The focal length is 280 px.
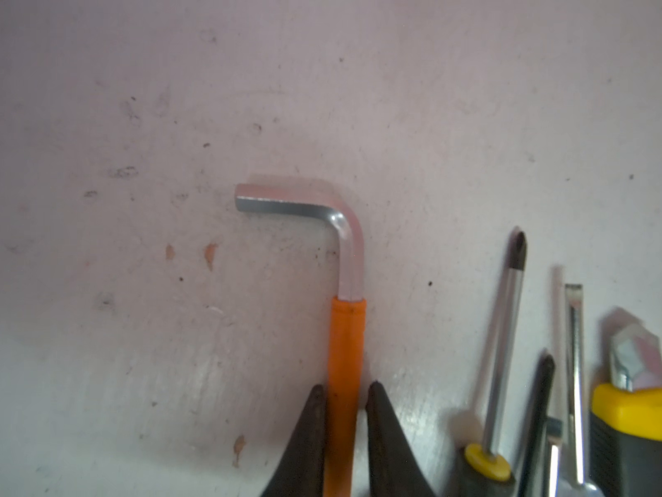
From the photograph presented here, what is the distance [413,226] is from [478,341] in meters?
0.047

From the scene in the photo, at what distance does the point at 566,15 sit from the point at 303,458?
0.509 ft

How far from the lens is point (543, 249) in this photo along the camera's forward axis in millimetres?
99

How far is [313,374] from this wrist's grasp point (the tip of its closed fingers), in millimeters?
13

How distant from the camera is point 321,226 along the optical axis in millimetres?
94

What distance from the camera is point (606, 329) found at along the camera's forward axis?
104mm

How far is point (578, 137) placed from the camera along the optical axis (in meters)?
0.097

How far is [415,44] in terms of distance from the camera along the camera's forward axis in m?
0.091

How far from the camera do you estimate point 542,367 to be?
0.338ft

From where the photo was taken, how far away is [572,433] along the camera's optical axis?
10.6cm

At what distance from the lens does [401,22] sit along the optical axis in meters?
0.091

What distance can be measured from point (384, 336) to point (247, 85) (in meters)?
0.091

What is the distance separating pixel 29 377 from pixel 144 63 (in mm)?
99

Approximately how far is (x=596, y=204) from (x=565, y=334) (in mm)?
47

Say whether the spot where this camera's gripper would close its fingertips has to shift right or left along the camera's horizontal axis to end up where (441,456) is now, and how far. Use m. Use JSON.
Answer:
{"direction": "right", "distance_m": 0.038}

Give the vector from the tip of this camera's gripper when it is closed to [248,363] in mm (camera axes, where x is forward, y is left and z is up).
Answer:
(2, 32, 13)

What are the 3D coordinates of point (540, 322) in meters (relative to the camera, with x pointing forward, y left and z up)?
(0.102, -0.080, -0.026)

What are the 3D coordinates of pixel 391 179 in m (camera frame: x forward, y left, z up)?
(0.094, -0.021, 0.022)

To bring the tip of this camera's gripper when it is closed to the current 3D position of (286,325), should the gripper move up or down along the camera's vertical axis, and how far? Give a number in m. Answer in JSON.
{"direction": "up", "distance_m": 0.025}

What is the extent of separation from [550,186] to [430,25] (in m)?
0.068

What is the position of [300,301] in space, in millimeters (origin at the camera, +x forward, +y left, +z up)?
(96, 10, -17)

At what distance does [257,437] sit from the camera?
9.9 cm
